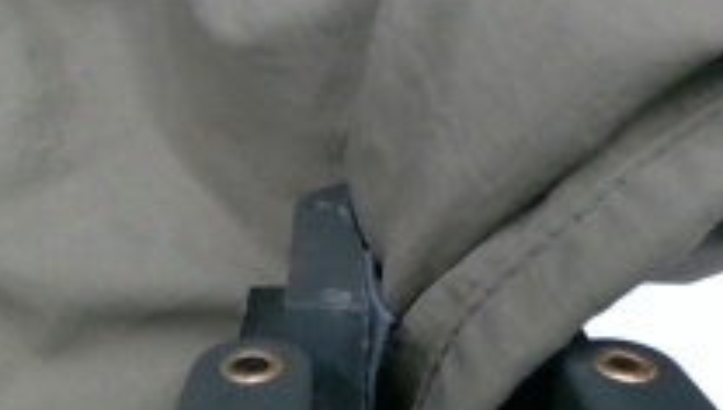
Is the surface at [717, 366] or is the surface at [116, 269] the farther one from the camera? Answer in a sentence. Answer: Looking at the surface at [717, 366] and the surface at [116, 269], the one further back is the surface at [717, 366].
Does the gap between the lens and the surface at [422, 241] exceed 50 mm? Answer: yes
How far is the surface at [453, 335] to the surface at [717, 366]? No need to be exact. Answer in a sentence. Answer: The direct distance between the surface at [453, 335] and the surface at [717, 366] works out to 213 mm.
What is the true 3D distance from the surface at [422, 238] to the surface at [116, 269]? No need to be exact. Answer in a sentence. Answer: In the real scene, the surface at [422, 238] and the surface at [116, 269] are separated by 58 mm, point to point.
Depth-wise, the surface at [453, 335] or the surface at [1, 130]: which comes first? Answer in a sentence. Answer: Checking the surface at [453, 335] against the surface at [1, 130], the one with less depth is the surface at [453, 335].
